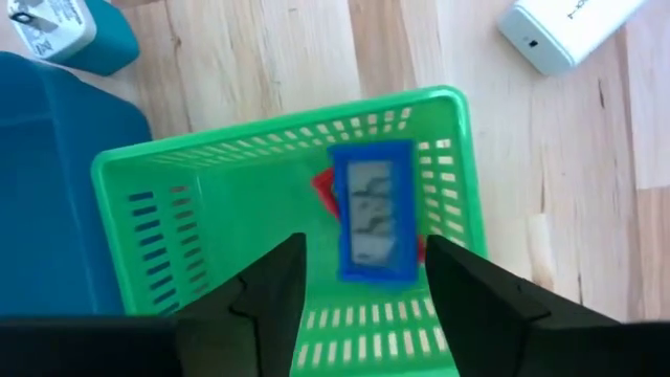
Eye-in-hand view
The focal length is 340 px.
**Robot, how far forward along the tool axis is the grey label located at (372, 214) from your fingertips? (in centimetres) No need to be exact. Use a full sentence.**
Projected onto the approach axis, the distance from the fingertips to the grey label located at (372, 214) comes to 5 centimeters.

